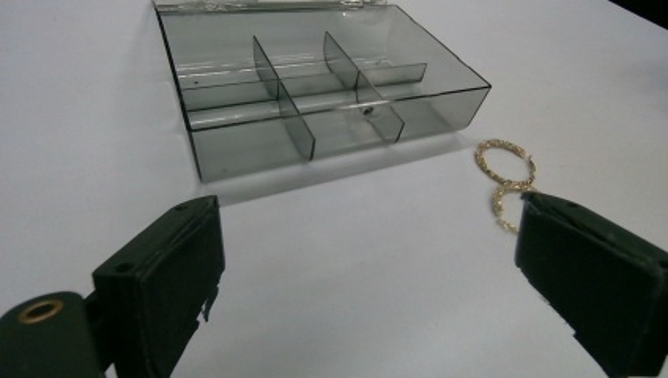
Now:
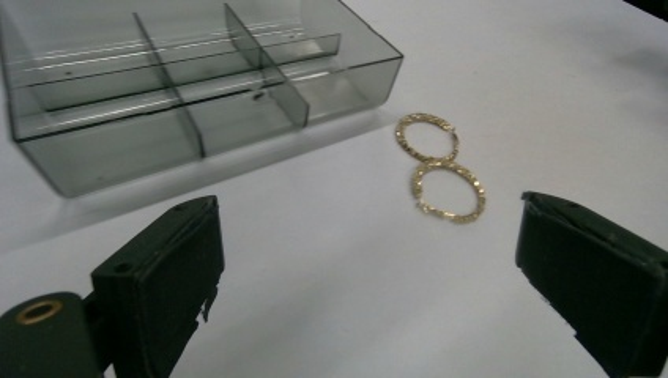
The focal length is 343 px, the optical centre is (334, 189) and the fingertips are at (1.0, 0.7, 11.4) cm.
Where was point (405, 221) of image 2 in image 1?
[484, 235]
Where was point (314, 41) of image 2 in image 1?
[401, 69]
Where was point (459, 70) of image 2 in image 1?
[534, 103]
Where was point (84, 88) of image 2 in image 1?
[215, 95]
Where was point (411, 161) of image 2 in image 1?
[490, 182]
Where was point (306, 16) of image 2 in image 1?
[392, 46]
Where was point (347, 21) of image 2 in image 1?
[435, 52]
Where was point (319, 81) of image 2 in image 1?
[408, 103]
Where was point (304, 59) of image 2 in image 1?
[390, 83]
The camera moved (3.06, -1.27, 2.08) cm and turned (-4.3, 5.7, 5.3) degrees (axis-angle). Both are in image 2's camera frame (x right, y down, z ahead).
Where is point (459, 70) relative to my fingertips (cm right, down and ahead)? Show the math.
Match in image 1: (534, 103)
Lens distortion: small, but there's too little parallax to triangulate reliably
Estimated depth ≈ 28.5 cm
Right of the camera = (x − centre x) × depth ÷ focal length = (459 − 334) × 28.5 ÷ 343 = 10.4 cm
Down from the camera = (y − centre y) × depth ÷ focal length = (70 − 189) × 28.5 ÷ 343 = -9.9 cm
Offset = (right, down, depth) − fingertips = (10.4, -9.9, 28.5) − (1.0, 0.7, 11.4) = (9.4, -10.6, 17.1) cm
Would closing now pinch that exact spot? no
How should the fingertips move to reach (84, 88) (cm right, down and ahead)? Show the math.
Match in image 1: (215, 95)
Lens distortion: small
With the camera's turn undone = (215, 95) rotated by (4.3, -5.7, -5.3) degrees = (162, 76)
Disparity in x = 162 − 84 = 78 px
Pixels from centre = 162 − 334 = -172 px
Depth = (focal length × move right − pixels from centre × move ahead) ÷ disparity = (343 × 3.06 − (-172) × 2.08) ÷ 78 = (1049.58 − (-357.76)) ÷ 78 = 1407.34 ÷ 78 = 18.0 cm
Right of the camera = (x − centre x) × depth ÷ focal length = (84 − 334) × 18.0 ÷ 343 = -13.1 cm
Down from the camera = (y − centre y) × depth ÷ focal length = (88 − 189) × 18.0 ÷ 343 = -5.3 cm
Offset = (right, down, depth) − fingertips = (-13.1, -5.3, 18.0) − (1.0, 0.7, 11.4) = (-14.1, -6.0, 6.6) cm
Would closing now pinch that exact spot? no
